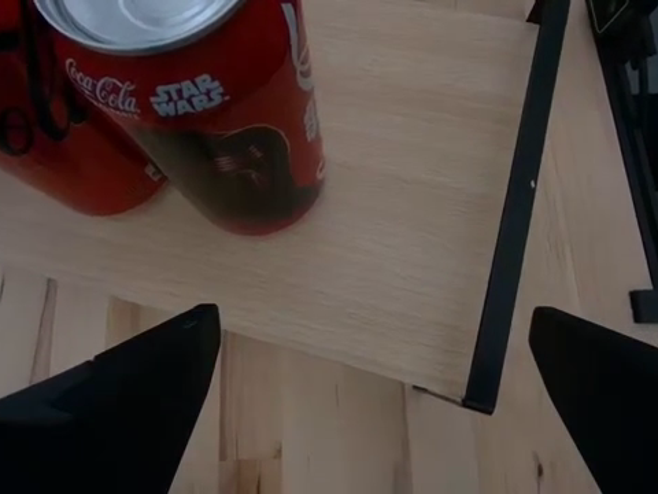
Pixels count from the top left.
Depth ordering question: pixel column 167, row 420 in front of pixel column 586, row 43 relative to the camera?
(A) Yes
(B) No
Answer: A
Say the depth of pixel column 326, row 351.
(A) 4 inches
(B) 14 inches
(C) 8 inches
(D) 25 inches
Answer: C
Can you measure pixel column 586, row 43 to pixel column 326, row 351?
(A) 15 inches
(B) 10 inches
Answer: A
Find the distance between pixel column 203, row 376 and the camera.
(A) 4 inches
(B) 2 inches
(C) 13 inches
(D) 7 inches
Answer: A
